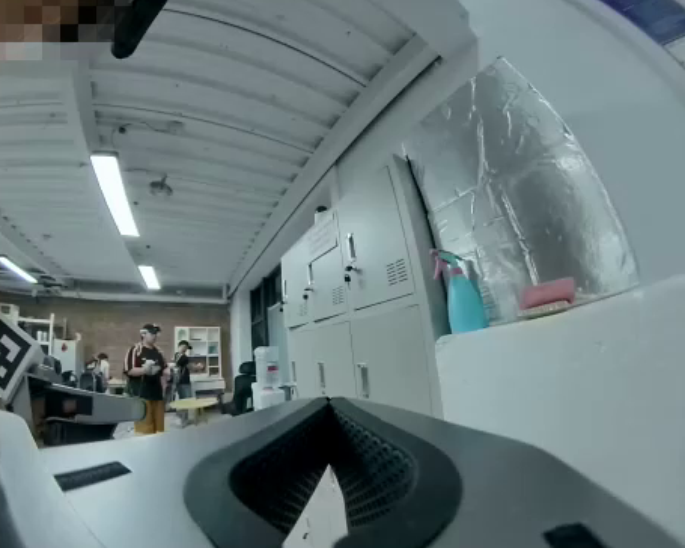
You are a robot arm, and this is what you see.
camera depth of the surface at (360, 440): 7.9 centimetres
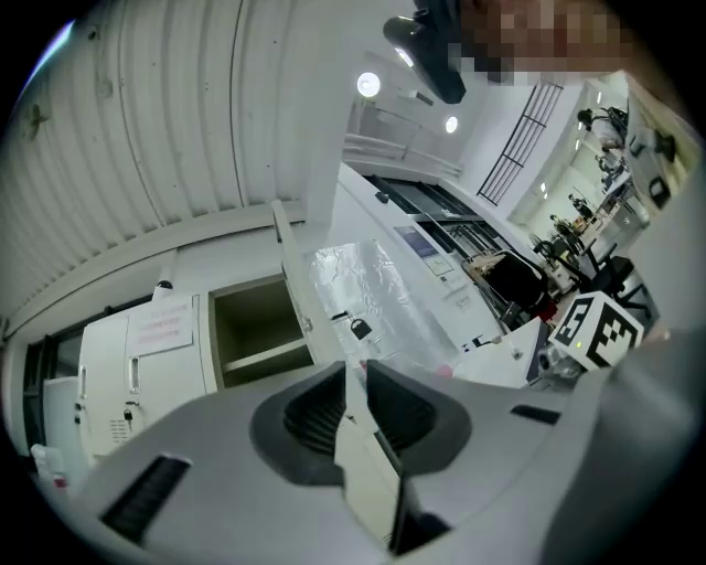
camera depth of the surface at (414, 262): 141.2 centimetres
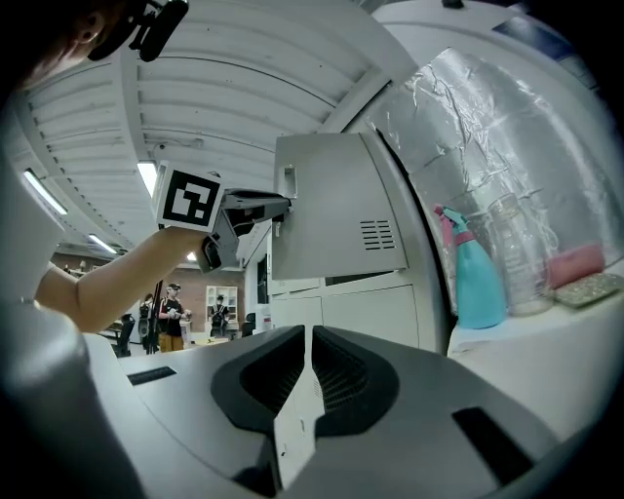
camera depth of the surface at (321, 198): 28.1 centimetres
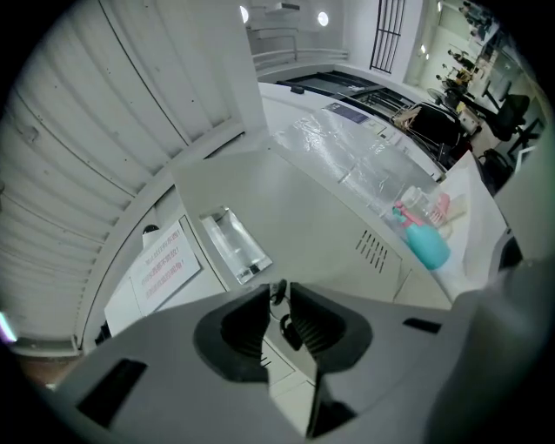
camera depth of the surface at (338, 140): 42.9 centimetres
